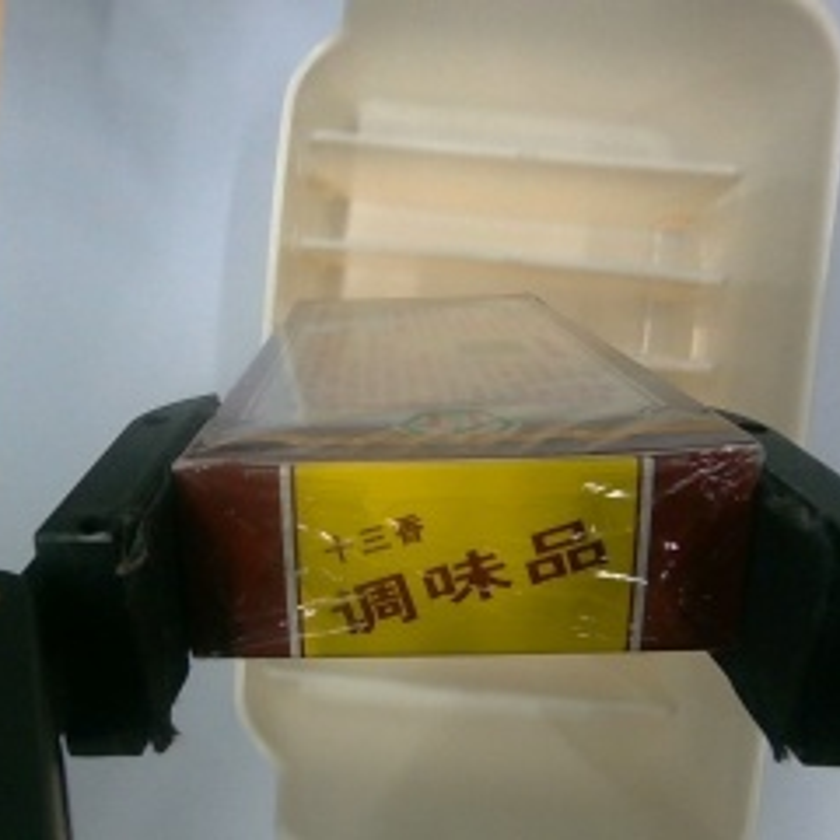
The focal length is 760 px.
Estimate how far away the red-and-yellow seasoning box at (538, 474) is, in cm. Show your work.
Real span ≈ 5.9 cm
Edge pixels: (176, 481), (757, 470)
Span in the image = sqrt((757 - 176)^2 + (481 - 470)^2) = 581 px
Distance = focal length * real span / span in the image = 760 * 5.9 / 581 = 7.7 cm
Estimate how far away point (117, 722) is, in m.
0.076
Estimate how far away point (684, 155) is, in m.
0.273
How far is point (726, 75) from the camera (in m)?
0.271
